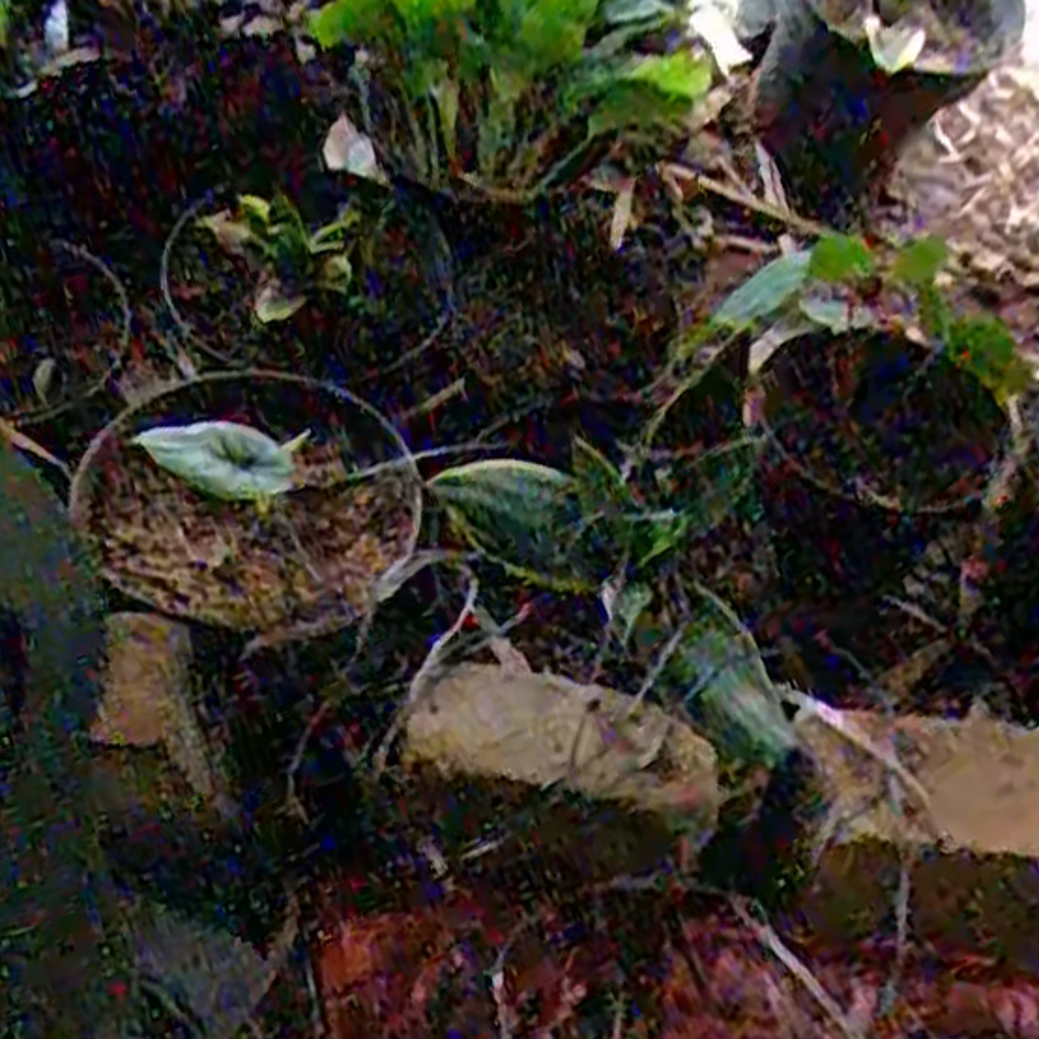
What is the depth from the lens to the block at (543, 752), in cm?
60.2
